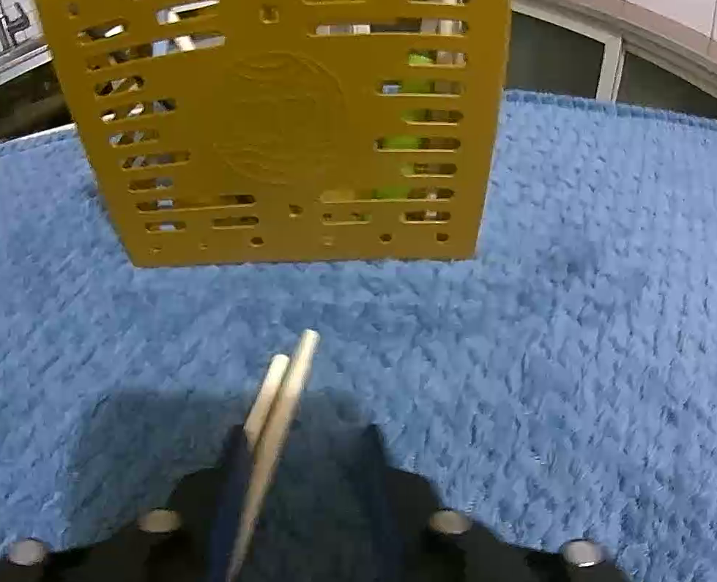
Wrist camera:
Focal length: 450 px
[INFO] the spot at (x=420, y=66) depth (from camera): 130 mm
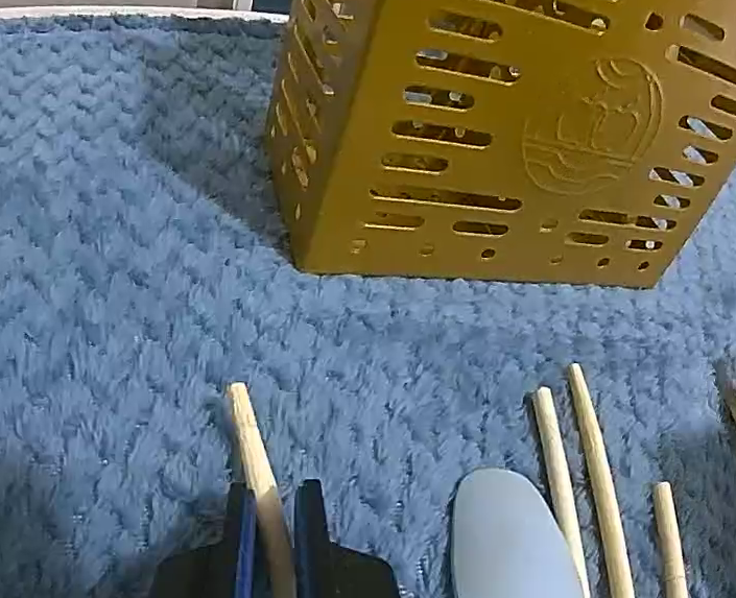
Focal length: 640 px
[INFO] the spot at (x=90, y=495) depth (from camera): 125 mm
